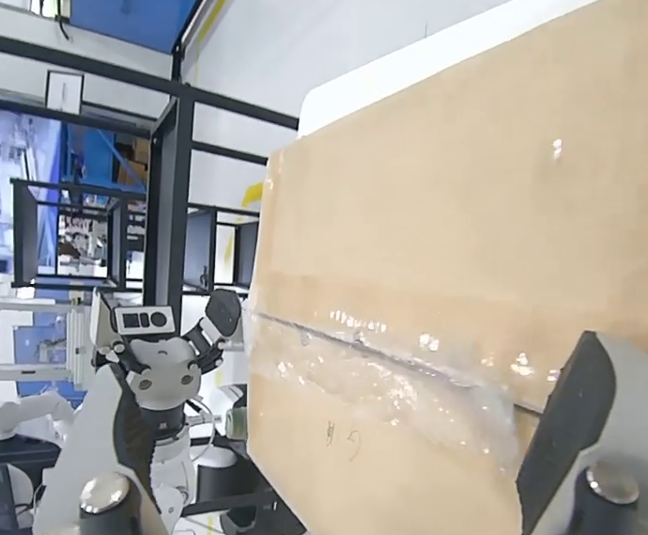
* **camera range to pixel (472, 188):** 156 mm
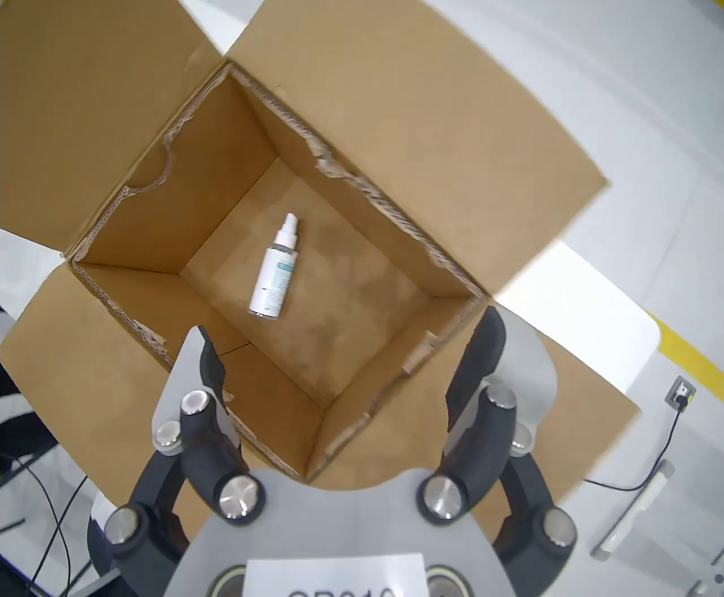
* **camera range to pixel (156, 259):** 330 mm
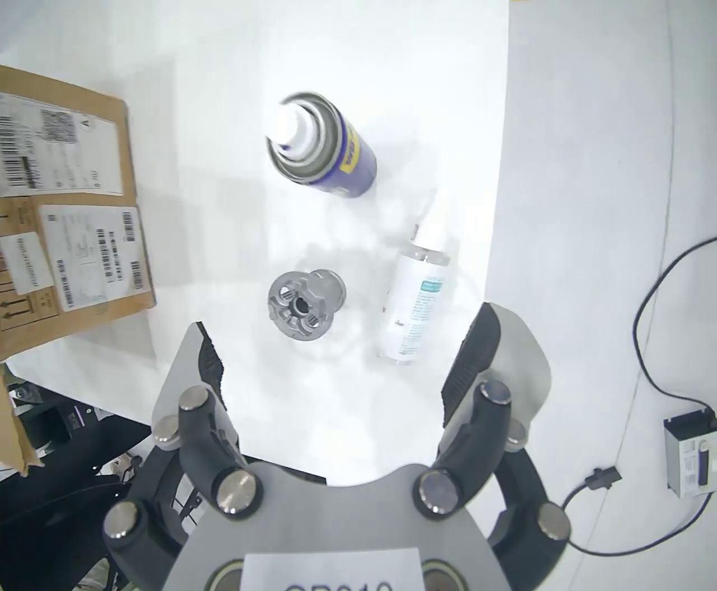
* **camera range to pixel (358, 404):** 294 mm
